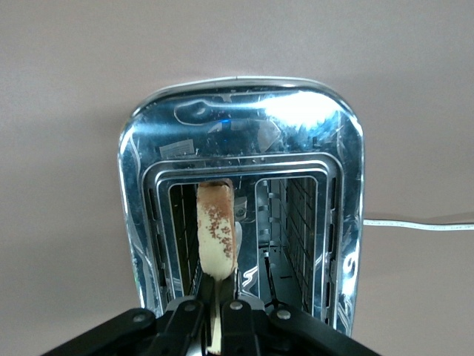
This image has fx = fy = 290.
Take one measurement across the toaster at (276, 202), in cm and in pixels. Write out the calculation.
Real size ≈ 14.9 cm
Edges: (121, 188), (361, 210)
Size in pixels = sqrt((361 - 121)^2 + (210 - 188)^2) = 241 px
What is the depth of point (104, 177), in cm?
35.4
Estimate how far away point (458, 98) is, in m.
0.332
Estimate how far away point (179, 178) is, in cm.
16.7
